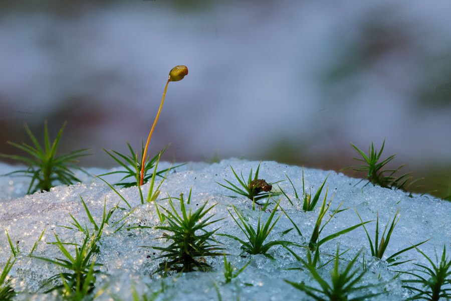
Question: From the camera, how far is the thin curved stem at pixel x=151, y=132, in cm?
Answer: That's 13.9 centimeters.

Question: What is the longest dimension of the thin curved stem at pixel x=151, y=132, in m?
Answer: Somewhere around 0.033 meters.

